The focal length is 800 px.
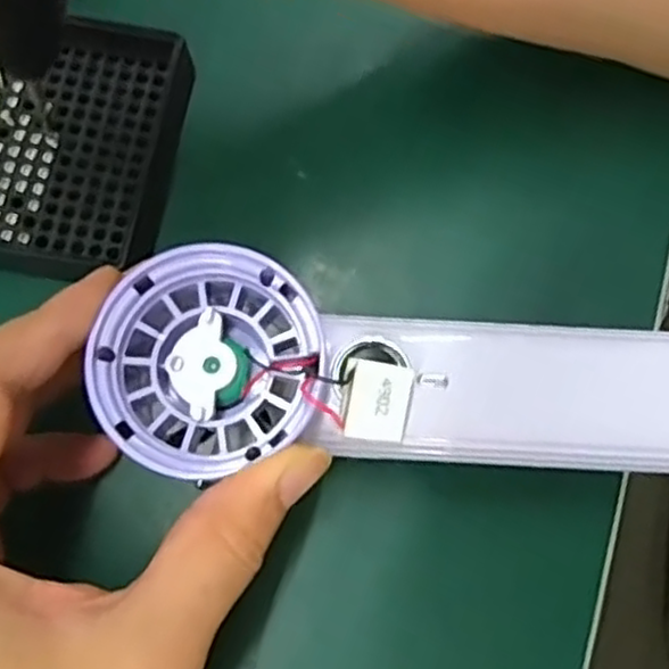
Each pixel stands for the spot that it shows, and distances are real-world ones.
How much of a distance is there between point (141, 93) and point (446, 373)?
0.15 m

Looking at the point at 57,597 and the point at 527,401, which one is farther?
the point at 527,401

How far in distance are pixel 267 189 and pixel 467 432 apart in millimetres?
154

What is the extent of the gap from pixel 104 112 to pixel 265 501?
15.5cm

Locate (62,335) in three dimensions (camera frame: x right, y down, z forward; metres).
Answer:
(-0.069, 0.000, 0.203)

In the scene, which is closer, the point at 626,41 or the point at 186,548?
the point at 186,548

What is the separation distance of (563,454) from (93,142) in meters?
0.18

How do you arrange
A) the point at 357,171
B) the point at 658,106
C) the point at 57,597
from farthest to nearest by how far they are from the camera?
the point at 357,171 → the point at 658,106 → the point at 57,597

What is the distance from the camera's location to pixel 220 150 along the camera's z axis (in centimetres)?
32.7

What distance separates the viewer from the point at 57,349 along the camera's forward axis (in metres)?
0.20

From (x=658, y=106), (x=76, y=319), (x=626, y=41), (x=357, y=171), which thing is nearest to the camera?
(x=76, y=319)

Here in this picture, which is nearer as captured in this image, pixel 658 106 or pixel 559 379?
pixel 559 379

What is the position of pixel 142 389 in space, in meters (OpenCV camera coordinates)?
(-0.052, 0.015, 0.219)

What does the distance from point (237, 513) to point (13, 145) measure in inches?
6.21

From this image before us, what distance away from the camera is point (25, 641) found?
0.552 feet

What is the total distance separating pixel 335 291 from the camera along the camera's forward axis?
0.895ft

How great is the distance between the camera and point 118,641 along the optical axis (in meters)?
0.17

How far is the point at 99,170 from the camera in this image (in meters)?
0.27

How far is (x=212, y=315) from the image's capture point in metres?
0.22

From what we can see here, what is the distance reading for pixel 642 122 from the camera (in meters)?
0.30

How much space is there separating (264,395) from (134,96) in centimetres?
12.8

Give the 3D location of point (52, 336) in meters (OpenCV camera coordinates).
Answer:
(-0.071, 0.000, 0.201)

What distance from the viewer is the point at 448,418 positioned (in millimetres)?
225
